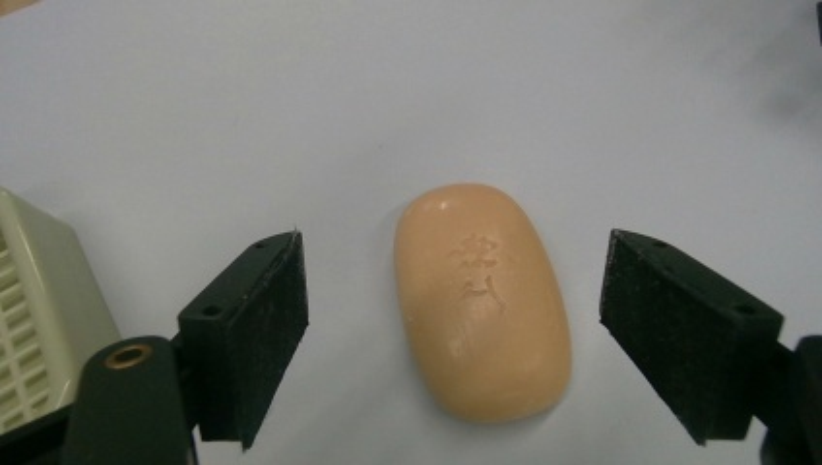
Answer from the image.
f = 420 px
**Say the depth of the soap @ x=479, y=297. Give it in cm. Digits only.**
14.5

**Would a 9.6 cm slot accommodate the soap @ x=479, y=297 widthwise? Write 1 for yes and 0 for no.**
1

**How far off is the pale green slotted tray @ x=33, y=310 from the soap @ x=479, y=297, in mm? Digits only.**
151

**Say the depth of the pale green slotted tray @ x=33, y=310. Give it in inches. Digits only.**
5.5

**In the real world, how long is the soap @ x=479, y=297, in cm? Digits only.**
8.9

